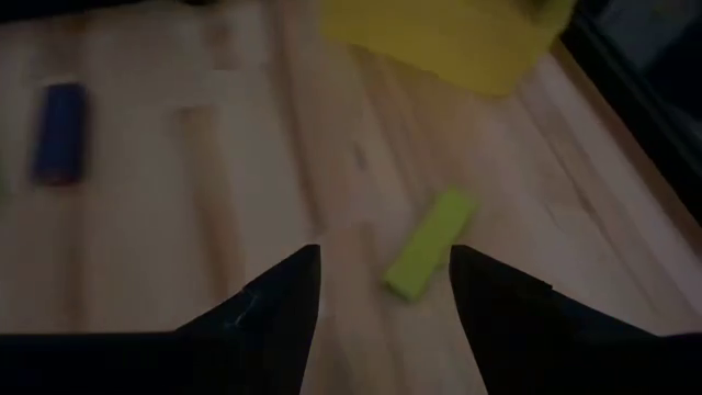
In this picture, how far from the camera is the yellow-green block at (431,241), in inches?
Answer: The distance between the lens and the yellow-green block at (431,241) is 8.4 in.
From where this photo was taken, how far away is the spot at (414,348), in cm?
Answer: The camera is separated from the spot at (414,348) by 19.8 cm.
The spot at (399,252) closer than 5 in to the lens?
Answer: No
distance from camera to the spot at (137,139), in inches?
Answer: The depth of the spot at (137,139) is 9.9 in.
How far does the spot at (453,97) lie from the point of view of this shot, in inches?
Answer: The spot at (453,97) has a depth from the camera of 10.8 in.
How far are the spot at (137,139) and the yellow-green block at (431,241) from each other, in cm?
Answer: In the real scene, the spot at (137,139) and the yellow-green block at (431,241) are separated by 21.5 cm, point to point.
